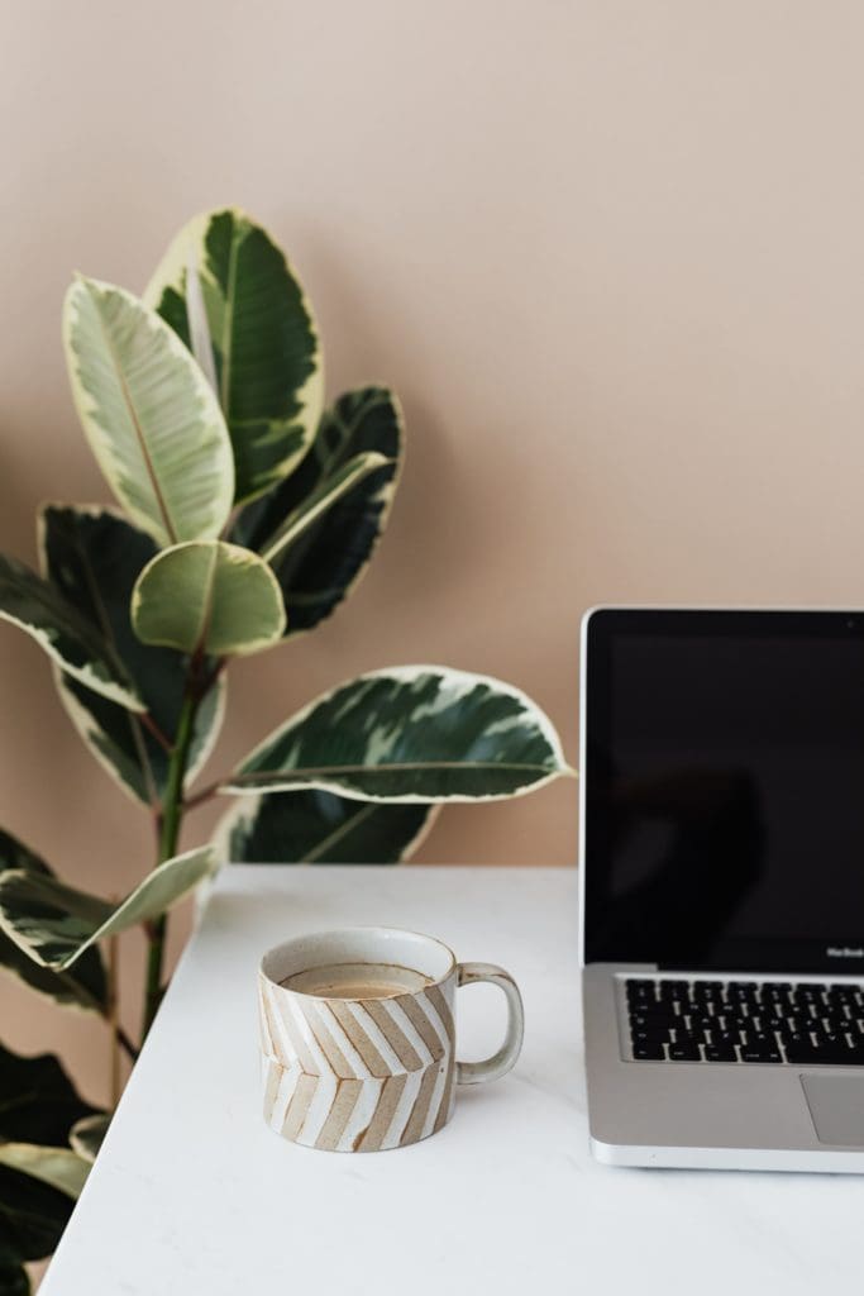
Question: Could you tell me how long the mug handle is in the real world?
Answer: roughly 5.0 centimetres

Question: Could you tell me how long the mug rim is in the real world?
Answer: roughly 8.7 centimetres

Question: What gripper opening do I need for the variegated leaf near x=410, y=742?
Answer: roughly 7.1 centimetres

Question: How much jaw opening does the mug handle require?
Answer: roughly 3.5 centimetres

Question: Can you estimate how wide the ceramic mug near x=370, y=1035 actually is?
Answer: roughly 9.4 centimetres

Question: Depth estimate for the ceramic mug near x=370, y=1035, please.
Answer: roughly 83.8 centimetres

